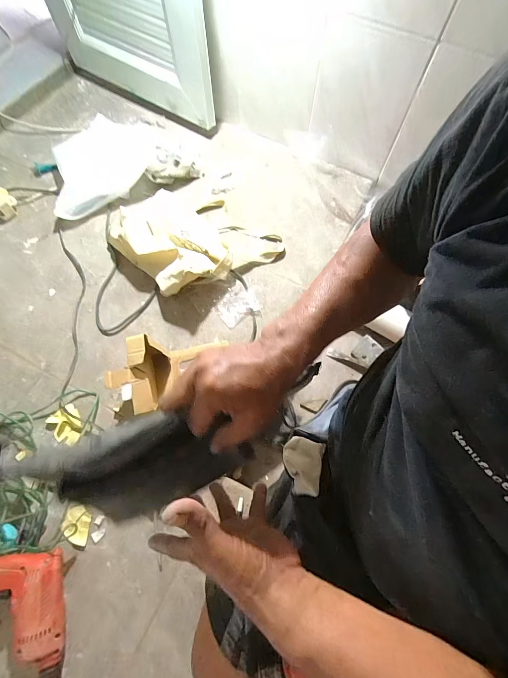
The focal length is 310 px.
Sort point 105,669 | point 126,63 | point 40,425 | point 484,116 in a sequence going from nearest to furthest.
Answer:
point 484,116
point 105,669
point 40,425
point 126,63

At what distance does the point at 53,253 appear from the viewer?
869mm

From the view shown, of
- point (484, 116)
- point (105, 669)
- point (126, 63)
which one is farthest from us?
point (126, 63)

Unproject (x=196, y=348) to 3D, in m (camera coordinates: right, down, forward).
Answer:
(-0.139, 0.024, 0.748)

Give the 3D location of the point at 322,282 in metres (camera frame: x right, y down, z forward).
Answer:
(0.079, -0.065, 0.355)

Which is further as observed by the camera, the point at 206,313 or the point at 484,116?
the point at 206,313

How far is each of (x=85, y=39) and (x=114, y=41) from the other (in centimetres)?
14.0

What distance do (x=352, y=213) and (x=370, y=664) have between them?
92.5 cm

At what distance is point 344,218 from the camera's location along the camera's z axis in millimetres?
903

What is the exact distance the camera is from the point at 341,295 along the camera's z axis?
34.1cm

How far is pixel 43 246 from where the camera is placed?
880mm

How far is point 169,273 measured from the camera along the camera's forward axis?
2.442ft

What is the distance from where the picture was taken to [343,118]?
105.4 centimetres

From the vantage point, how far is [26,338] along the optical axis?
0.777 m

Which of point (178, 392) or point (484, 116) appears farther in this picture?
point (178, 392)

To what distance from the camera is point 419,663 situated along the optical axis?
8.95 inches

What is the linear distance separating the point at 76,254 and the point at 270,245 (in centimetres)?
54.4

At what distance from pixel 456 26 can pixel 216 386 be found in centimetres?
87.8

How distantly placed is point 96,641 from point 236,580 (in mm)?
515

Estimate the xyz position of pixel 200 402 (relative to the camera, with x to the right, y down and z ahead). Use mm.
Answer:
(-49, 59, 285)

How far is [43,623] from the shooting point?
52.0cm

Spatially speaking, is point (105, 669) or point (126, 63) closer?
point (105, 669)

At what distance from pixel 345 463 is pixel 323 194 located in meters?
0.823
